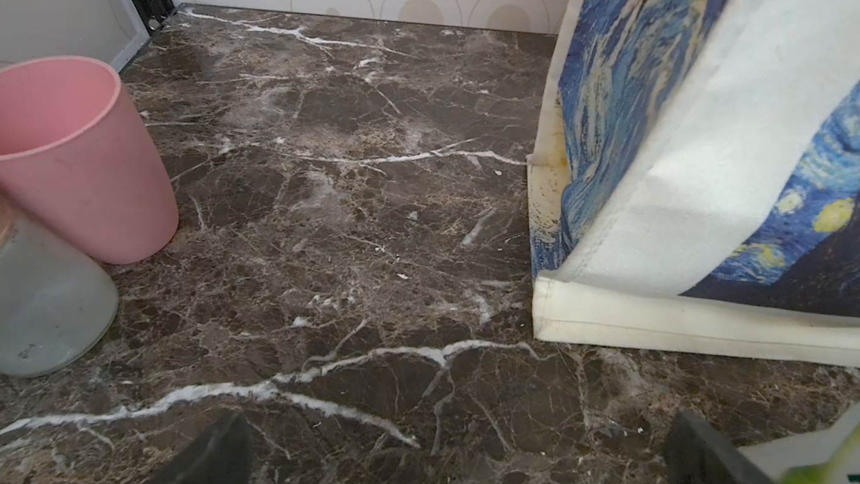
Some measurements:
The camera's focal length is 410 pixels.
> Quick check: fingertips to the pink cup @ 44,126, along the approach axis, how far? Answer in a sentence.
Counting only the direction the gripper points, the pink cup @ 44,126 is ahead of the jaw tips by 171 mm.
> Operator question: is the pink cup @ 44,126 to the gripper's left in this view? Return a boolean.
true
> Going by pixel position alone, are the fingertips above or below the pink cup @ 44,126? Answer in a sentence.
The fingertips appear below the pink cup @ 44,126 in the shot.
